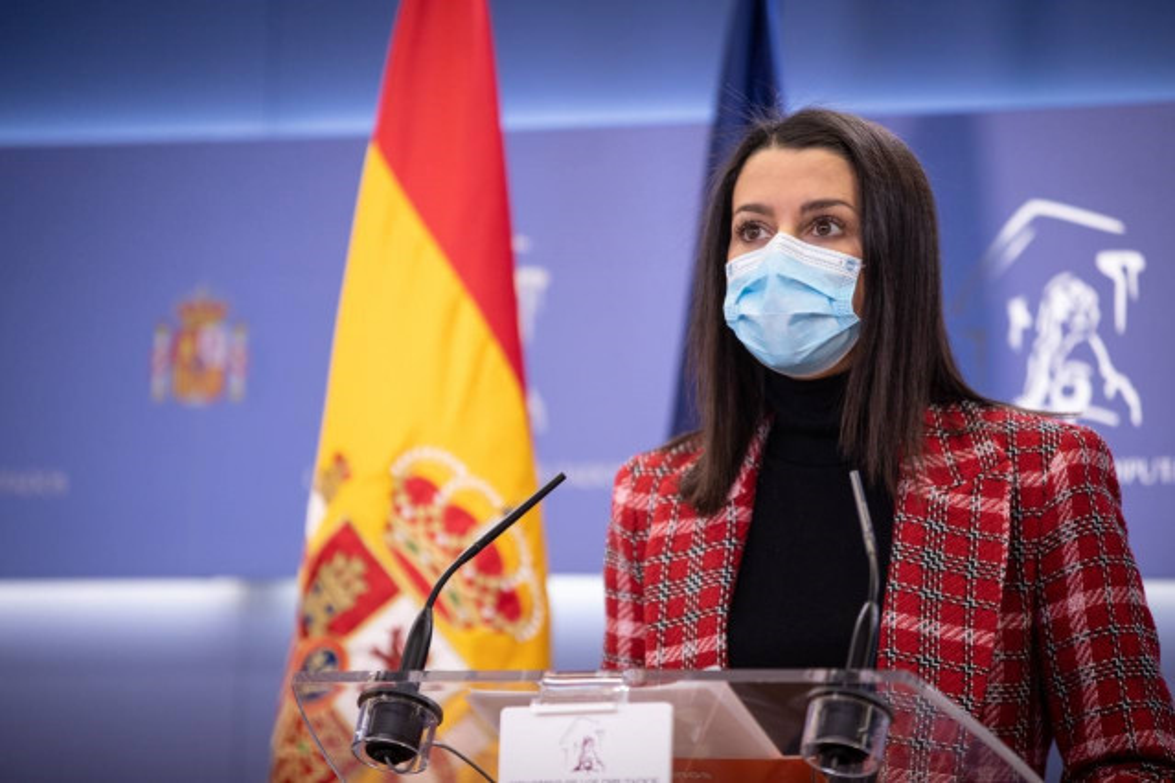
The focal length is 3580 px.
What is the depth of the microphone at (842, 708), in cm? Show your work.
Edges: (862, 479), (809, 765)
True span across the line of sight ≈ 19.4 cm
Span in pixels = sqrt((862 - 809)^2 + (765 - 479)^2) = 291 px
Distance = focal length * true span / span in pixels = 3580 * 19.4 / 291 = 238.7 cm
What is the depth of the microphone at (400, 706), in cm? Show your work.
Edges: (555, 475), (409, 773)
True span across the line of sight ≈ 22.8 cm
Span in pixels = sqrt((555 - 409)^2 + (773 - 475)^2) = 332 px
Distance = focal length * true span / span in pixels = 3580 * 22.8 / 332 = 245.9 cm
